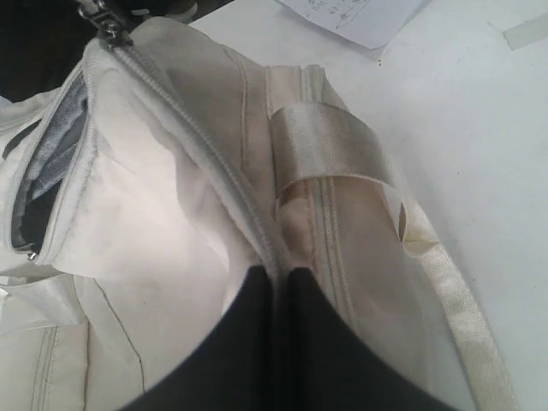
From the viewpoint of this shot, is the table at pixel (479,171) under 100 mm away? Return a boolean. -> False
